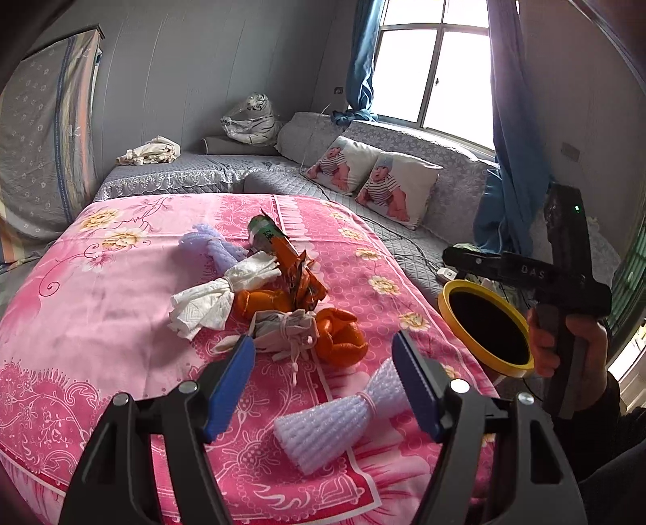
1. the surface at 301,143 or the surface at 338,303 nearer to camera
The surface at 338,303.
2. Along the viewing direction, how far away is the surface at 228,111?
About 1.86 meters.
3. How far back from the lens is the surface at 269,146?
About 2.09 meters.
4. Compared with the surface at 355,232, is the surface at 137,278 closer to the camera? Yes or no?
Yes.
